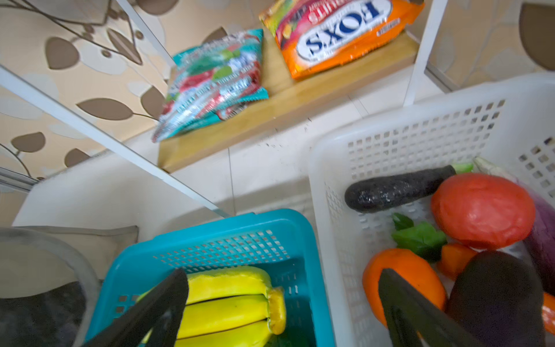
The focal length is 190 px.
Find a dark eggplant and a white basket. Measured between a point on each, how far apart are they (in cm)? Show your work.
Dark eggplant: pixel (396, 189), depth: about 24.0 cm
White basket: pixel (390, 144), depth: about 23.6 cm
Difference across the image: about 5.3 cm
Depth difference = 24.0 - 23.6 = 0.4 cm
Straight-line distance = sqrt(difference across the image^2 + depth difference^2) = sqrt(5.3^2 + 0.4^2) = 5.3 cm
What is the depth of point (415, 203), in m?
0.258
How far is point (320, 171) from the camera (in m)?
0.218
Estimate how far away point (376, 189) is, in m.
0.244
